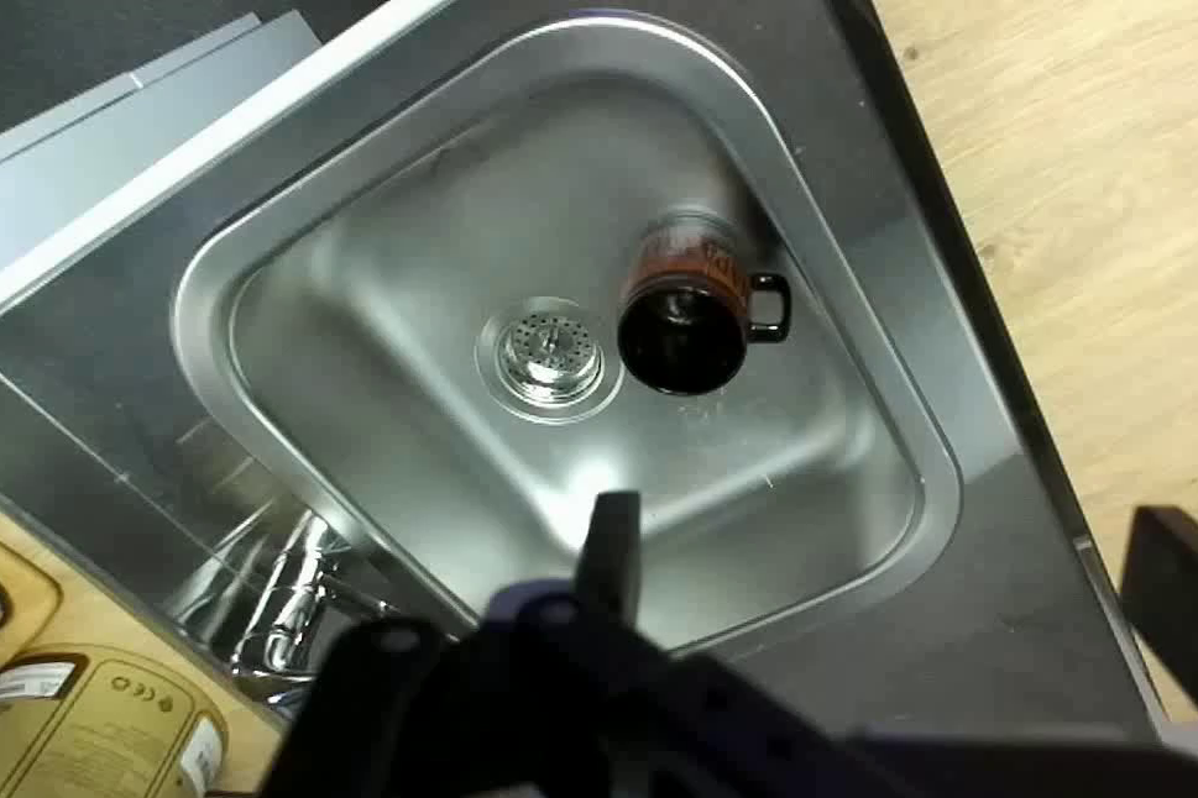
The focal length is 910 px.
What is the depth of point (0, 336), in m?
0.528
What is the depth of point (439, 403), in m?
0.753
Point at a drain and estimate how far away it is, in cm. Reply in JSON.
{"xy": [547, 353], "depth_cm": 72.8}
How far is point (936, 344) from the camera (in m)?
0.559
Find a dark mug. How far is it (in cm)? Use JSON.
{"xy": [690, 329], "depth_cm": 59.8}
